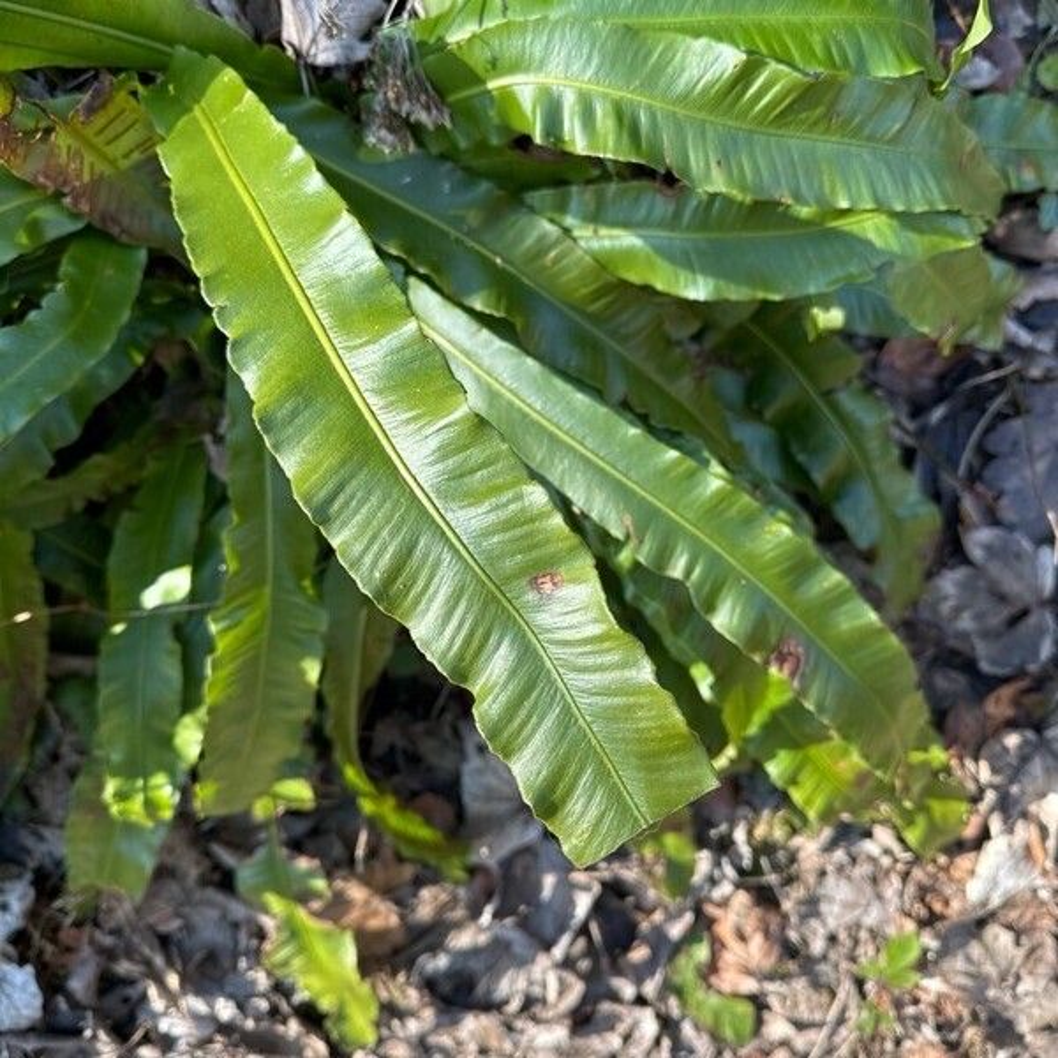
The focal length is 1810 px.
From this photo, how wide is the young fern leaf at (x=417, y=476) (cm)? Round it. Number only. 6
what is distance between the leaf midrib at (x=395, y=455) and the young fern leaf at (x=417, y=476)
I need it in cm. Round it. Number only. 1
